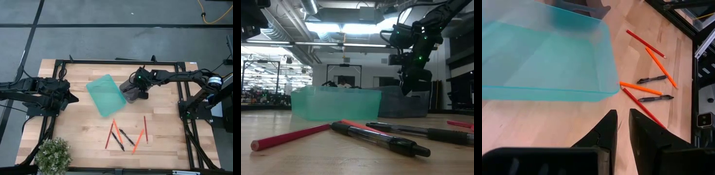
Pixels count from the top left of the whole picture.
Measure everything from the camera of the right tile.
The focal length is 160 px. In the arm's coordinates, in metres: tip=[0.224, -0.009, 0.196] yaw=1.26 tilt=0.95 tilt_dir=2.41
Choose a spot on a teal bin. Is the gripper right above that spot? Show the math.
Teal bin: at (536, 53)
Going straight down, the gripper lands at: (552, 150)
Offset right in the image ≈ -0.062 m
Offset up in the image ≈ 0.188 m
Image right, in the arm's axes = (cos(yaw), sin(yaw)) = (cos(1.26), sin(1.26)) = (0.306, 0.952)
Image up, in the arm's axes = (-sin(yaw), cos(yaw)) = (-0.952, 0.306)
Move = offset right · image right + offset up · image up = -0.062 · (0.306, 0.952) + 0.188 · (-0.952, 0.306) = (-0.198, -0.001) m
Target = tip + move = (0.224, -0.009) + (-0.198, -0.001) = (0.026, -0.010) m
Length of the move = √((-0.198)² + (-0.001)²) = 0.198 m
Lined up (within 0.02 m)? 0.198 ≥ 0.02, so no
